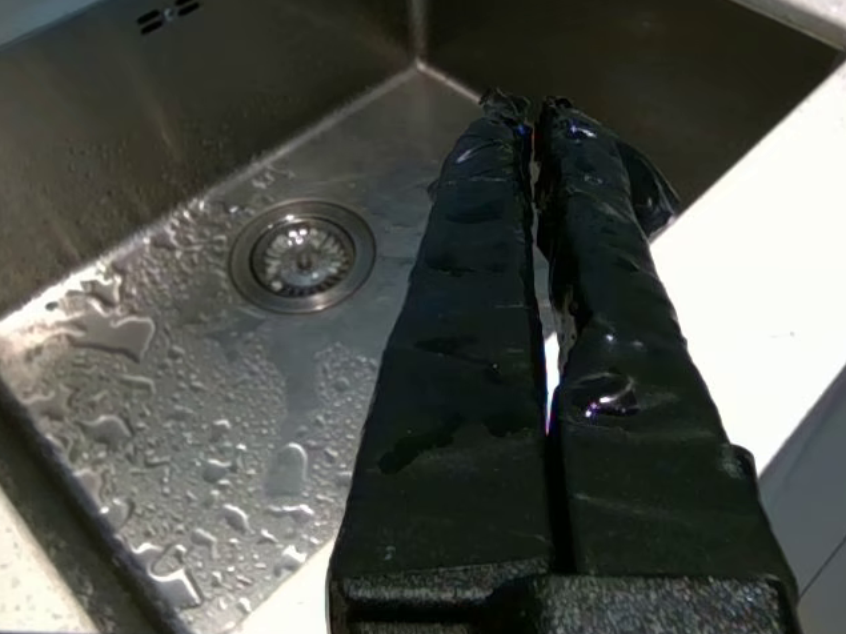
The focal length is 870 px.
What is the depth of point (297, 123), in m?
0.752
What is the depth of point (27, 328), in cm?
63.1
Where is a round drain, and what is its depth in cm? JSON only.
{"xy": [305, 243], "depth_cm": 68.1}
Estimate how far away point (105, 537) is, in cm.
52.6
